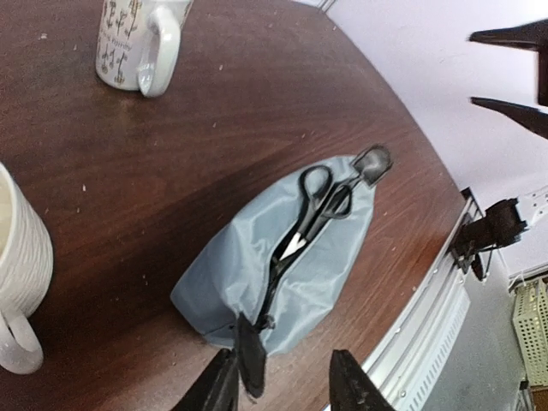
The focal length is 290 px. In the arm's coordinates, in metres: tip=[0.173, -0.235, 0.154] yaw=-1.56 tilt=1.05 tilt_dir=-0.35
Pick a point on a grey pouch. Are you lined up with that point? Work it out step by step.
Grey pouch: pixel (225, 282)
Spot straight below the gripper: (252, 363)
Gap right in the image ≈ -0.006 m
Gap up in the image ≈ 0.042 m
Image right, in the arm's axes = (cos(yaw), sin(yaw)) = (cos(-1.56), sin(-1.56)) = (0.011, -1.000)
Image up, in the arm's axes = (-sin(yaw), cos(yaw)) = (1.000, 0.011)
Move = gap right × image right + gap up × image up = -0.006 × (0.011, -1.000) + 0.042 × (1.000, 0.011) = (0.042, 0.006) m
Target = tip + move = (0.173, -0.235) + (0.042, 0.006) = (0.215, -0.229) m
Distance to move = √(0.042² + 0.006²) = 0.042 m
Lined up (within 0.02 m)? 0.042 ≥ 0.02, so no
